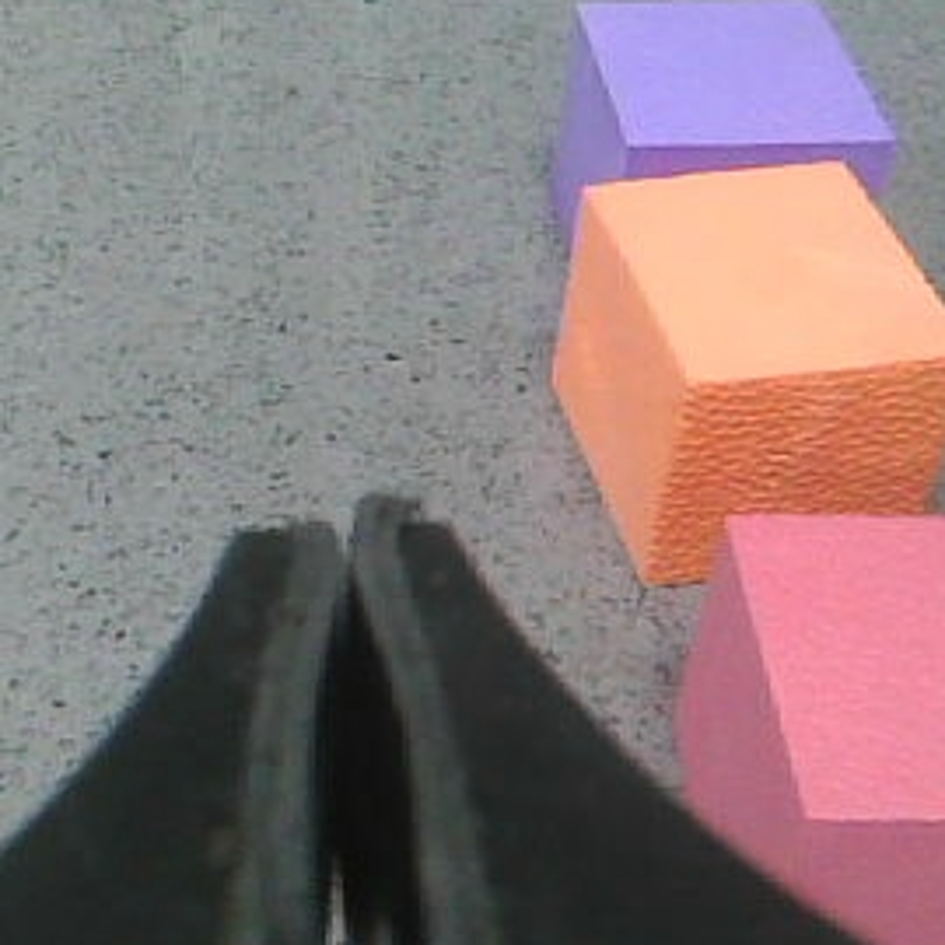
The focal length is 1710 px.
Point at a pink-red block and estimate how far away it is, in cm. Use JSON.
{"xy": [922, 736], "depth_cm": 26.1}
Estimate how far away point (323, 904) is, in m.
0.09
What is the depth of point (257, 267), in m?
0.43
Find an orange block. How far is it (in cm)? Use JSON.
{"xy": [761, 355], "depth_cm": 32.7}
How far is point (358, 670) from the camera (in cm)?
10.8
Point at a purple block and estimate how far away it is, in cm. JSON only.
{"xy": [743, 82], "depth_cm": 40.1}
